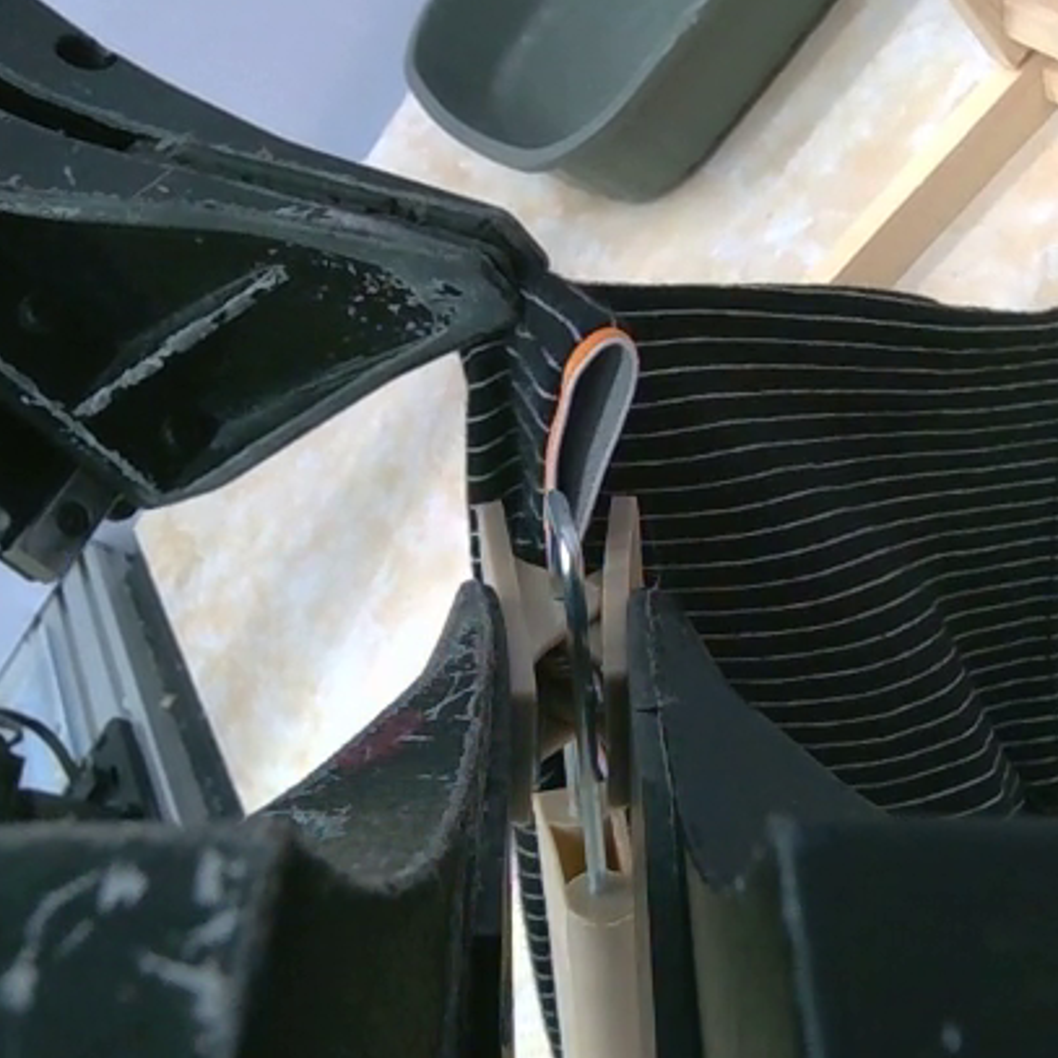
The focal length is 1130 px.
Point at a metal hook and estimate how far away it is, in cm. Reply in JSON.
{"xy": [560, 531], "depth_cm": 15.3}
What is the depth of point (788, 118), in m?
0.480
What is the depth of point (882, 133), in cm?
43.7
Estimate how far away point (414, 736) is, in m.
0.093
